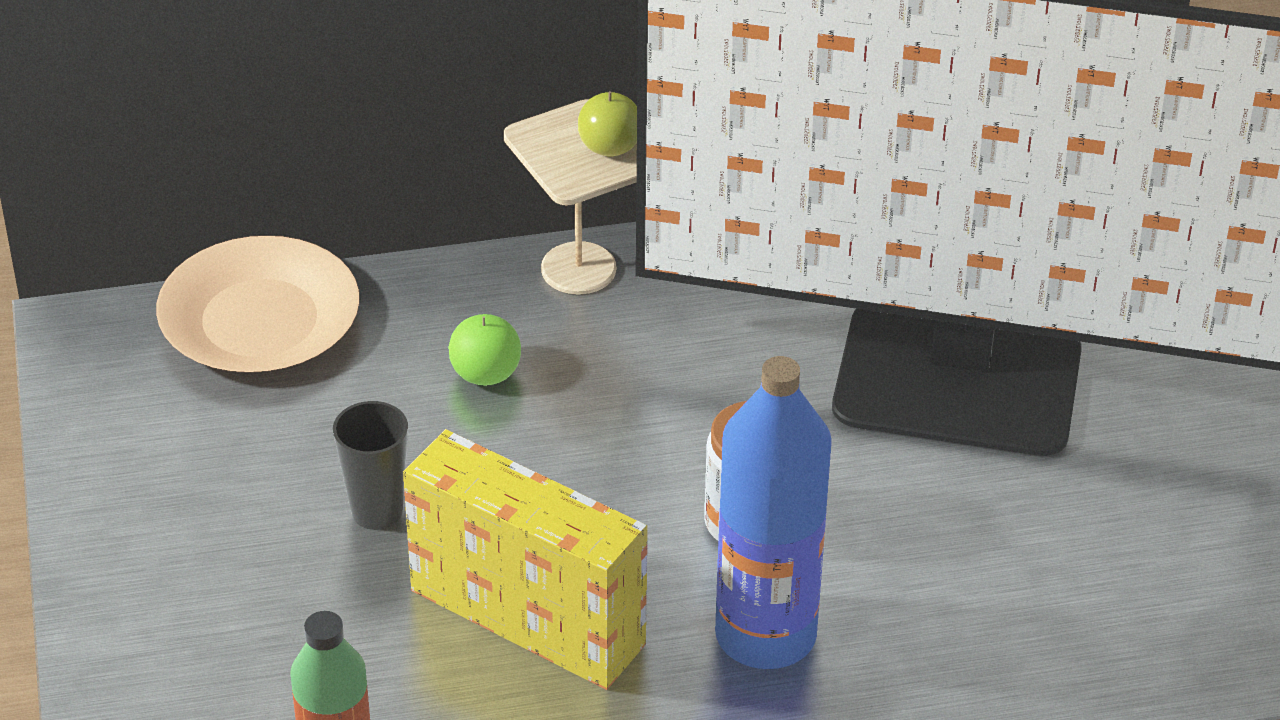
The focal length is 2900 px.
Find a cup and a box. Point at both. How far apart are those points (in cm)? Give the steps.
Cup: at (373, 461), depth ≈ 250.7 cm
Box: at (527, 558), depth ≈ 239.6 cm
Difference in the image plane ≈ 15.7 cm
Depth difference = 250.7 - 239.6 = 11.1 cm
Straight-line distance = sqrt(difference in the image plane^2 + depth difference^2) = sqrt(15.7^2 + 11.1^2) = 19.2 cm
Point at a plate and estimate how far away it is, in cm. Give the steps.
Location: (257, 303)
Opposite edges: (157, 304), (358, 304)
Span in the image = 358 - 157 = 201 px
Actual span ≈ 19.1 cm
Distance = focal length * actual span / span in the image = 2900 * 19.1 / 201 = 275.6 cm
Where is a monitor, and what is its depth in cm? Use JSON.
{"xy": [970, 189], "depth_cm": 255.9}
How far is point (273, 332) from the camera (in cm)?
275.8
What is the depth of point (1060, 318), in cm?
263.9
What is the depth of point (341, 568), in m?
2.54
